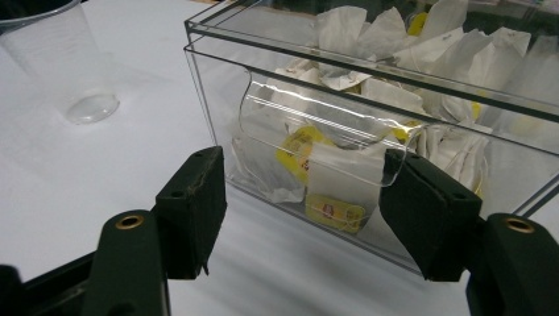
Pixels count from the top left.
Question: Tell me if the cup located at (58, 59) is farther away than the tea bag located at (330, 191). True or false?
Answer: true

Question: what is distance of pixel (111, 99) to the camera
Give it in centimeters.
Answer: 26.3 cm

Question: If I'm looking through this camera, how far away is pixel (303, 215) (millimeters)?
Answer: 177 mm

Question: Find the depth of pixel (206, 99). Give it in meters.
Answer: 0.157 m

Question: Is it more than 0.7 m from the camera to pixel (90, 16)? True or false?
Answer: false

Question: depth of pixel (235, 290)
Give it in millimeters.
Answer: 159 mm

